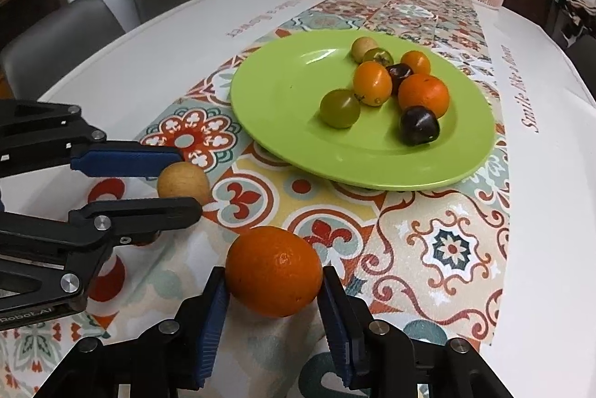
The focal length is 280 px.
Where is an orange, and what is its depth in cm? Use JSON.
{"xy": [274, 272], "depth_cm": 9.3}
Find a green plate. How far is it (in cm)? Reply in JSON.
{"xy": [283, 97], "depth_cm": 21.5}
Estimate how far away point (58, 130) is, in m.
0.11
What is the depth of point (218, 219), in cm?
16.3
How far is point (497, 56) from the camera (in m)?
0.28
